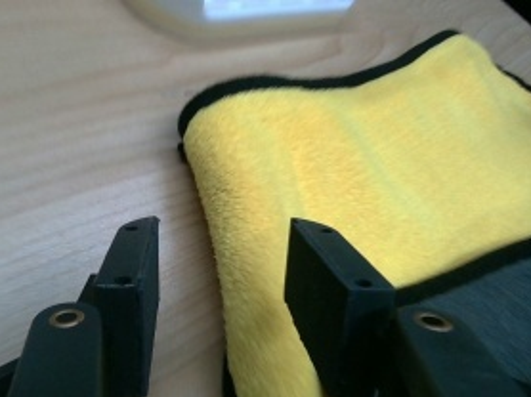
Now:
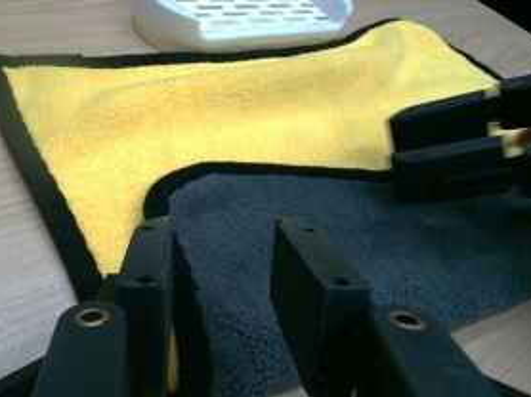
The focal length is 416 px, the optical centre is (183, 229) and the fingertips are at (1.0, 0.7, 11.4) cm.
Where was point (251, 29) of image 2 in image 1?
[255, 7]
